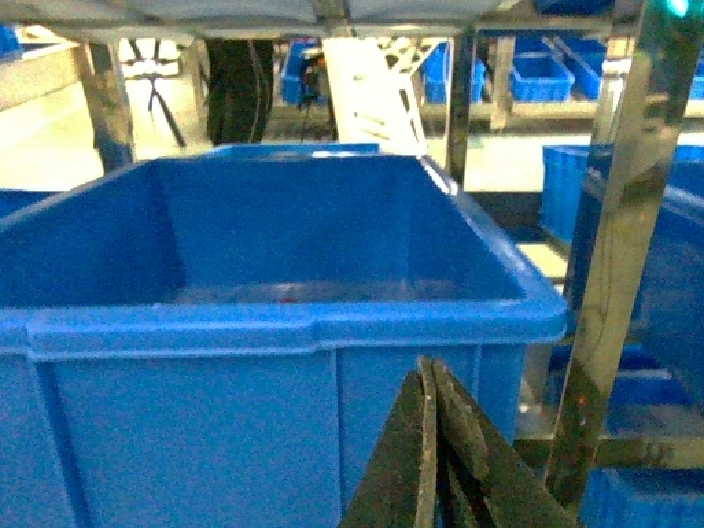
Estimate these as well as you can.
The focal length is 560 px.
> Does the camera see pixel x=195, y=355 from a shorter distance than pixel x=379, y=502?
No
> Of pixel x=272, y=285 and pixel x=137, y=413, which is a longer way from the camera?
Pixel x=272, y=285
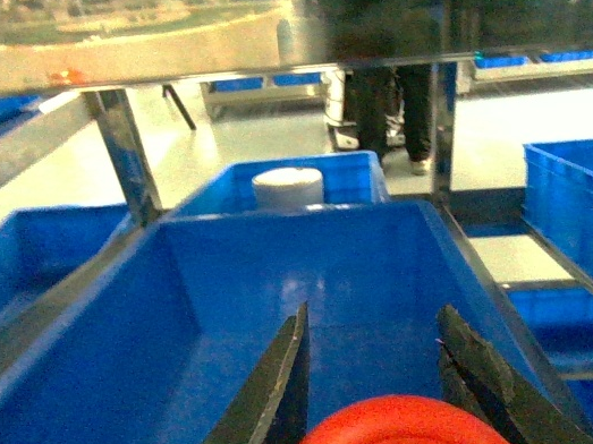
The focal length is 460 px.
> Does the camera see pixel x=209, y=399 from a shorter distance than pixel x=521, y=236?
Yes
> Of pixel x=246, y=416 and pixel x=210, y=393, which is a longer way from the camera?
Pixel x=210, y=393
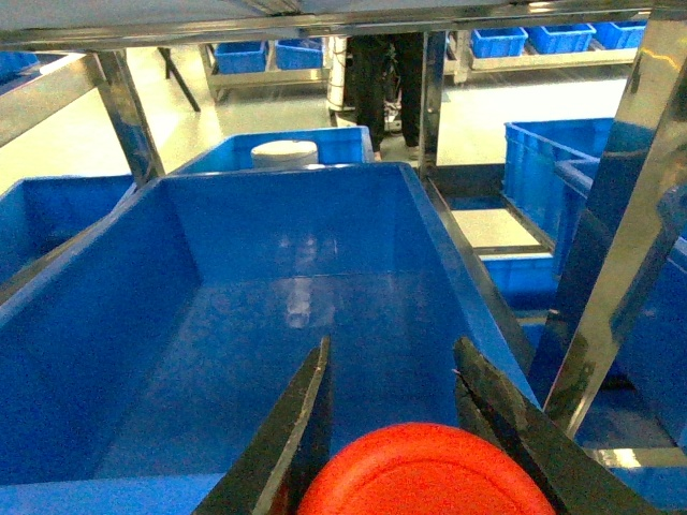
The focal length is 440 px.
> Does the camera see pixel x=12, y=321 from a shorter distance than pixel x=240, y=326?
Yes
> Of pixel x=571, y=177 and pixel x=199, y=289, which is a longer way from the camera?
Pixel x=199, y=289
